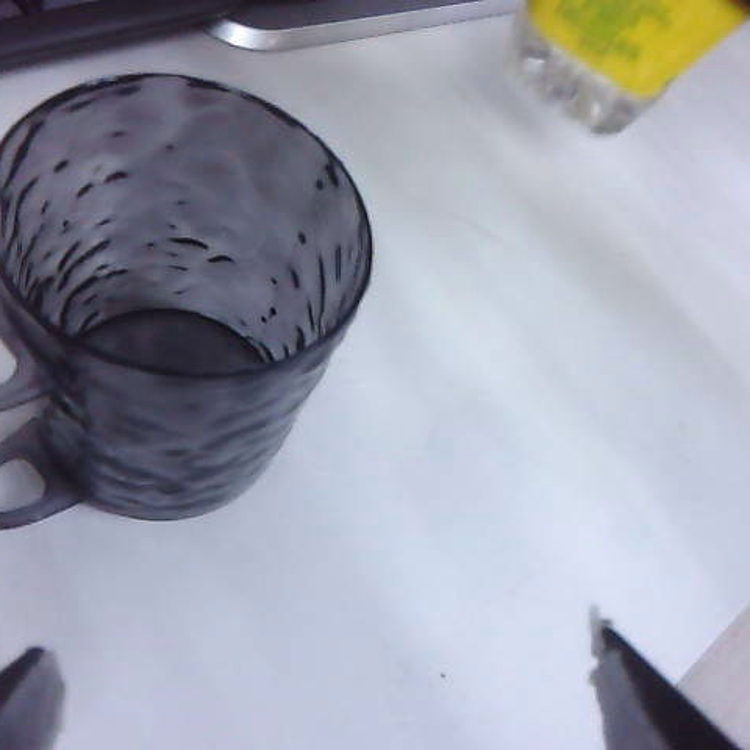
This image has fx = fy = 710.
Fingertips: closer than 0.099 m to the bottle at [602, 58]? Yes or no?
No.

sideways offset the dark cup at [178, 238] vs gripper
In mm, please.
Left by 56 mm.

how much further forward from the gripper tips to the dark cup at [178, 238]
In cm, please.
14.1 cm.

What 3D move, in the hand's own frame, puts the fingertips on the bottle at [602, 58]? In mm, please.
Right by 77 mm; up by 57 mm; forward by 193 mm.

